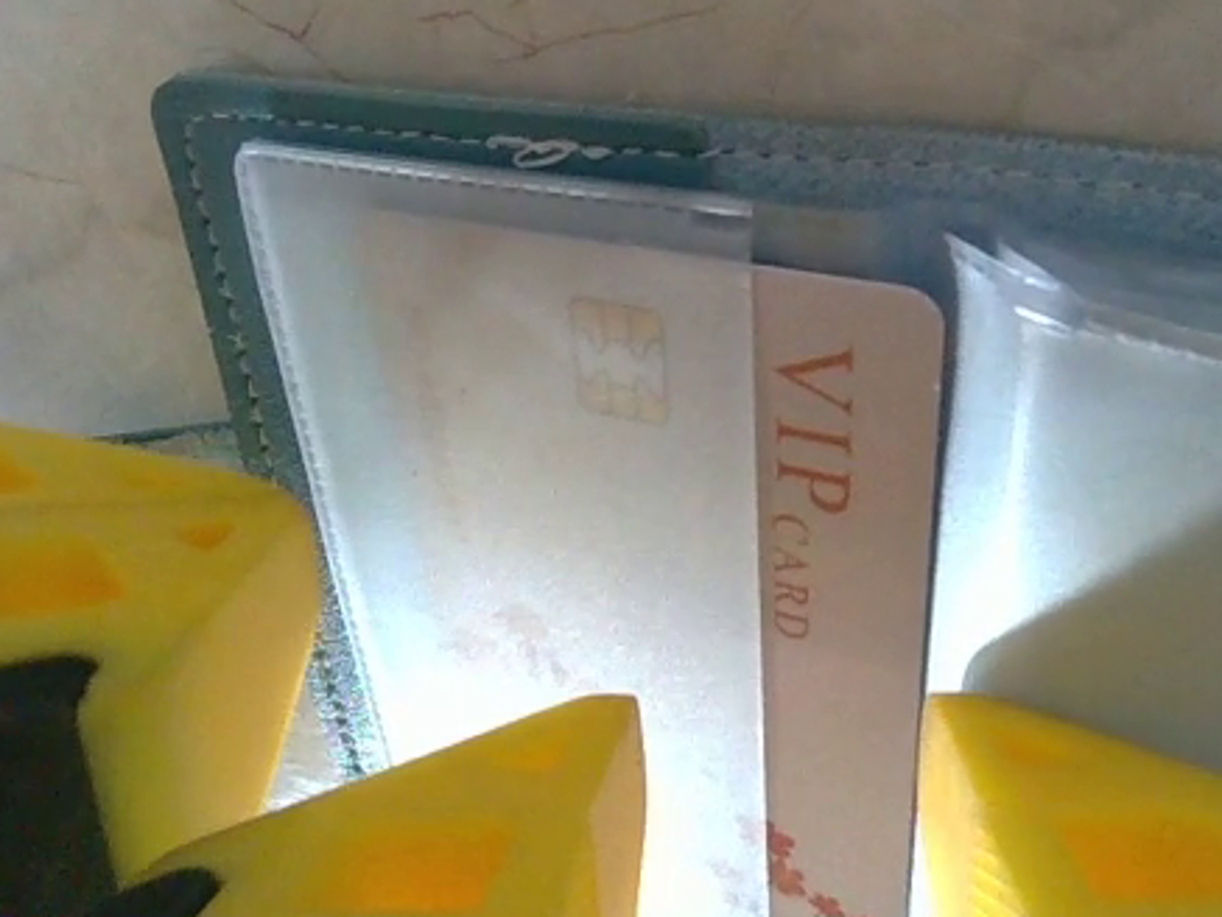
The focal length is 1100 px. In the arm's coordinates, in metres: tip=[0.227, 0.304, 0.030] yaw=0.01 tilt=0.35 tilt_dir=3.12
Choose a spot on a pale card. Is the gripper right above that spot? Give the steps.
Pale card: at (848, 585)
Where the gripper would land: (813, 676)
Error right in the image ≈ 0.003 m
Error up in the image ≈ 0.011 m
Image right, in the arm's axes = (cos(yaw), sin(yaw)) = (cos(0.01), sin(0.01)) = (1.000, 0.010)
Image up, in the arm's axes = (-sin(yaw), cos(yaw)) = (-0.010, 1.000)
Move = error right · image right + error up · image up = 0.003 · (1.000, 0.010) + 0.011 · (-0.010, 1.000) = (0.003, 0.011) m
Target = tip + move = (0.227, 0.304) + (0.003, 0.011) = (0.230, 0.315) m
Distance to move = √(0.003² + 0.011²) = 0.011 m
Lined up (within 0.02 m)? 0.011 < 0.02, so yes
